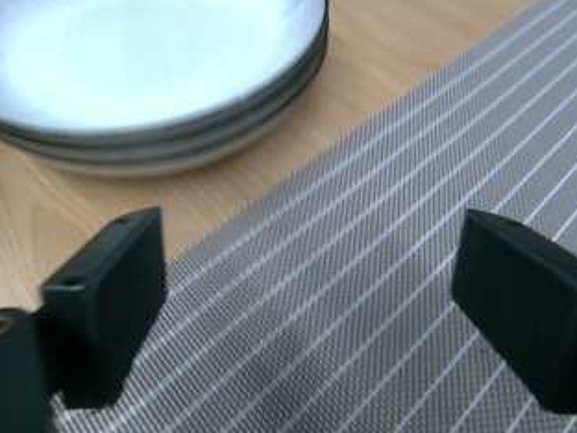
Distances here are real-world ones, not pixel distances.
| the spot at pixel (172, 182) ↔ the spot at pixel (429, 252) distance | 11.8 centimeters |
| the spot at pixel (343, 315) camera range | 15.5 centimeters |
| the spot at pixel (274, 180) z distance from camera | 18.9 centimeters |
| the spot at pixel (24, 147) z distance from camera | 14.8 centimeters |
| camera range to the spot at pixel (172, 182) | 18.5 centimeters |
